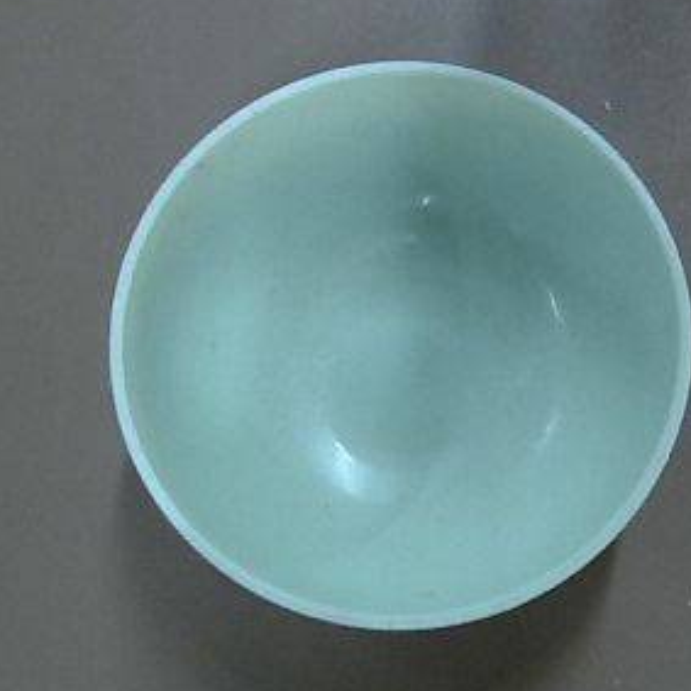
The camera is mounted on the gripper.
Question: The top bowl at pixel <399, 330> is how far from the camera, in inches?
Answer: Around 12.4 in.

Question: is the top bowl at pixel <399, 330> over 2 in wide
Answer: Yes.

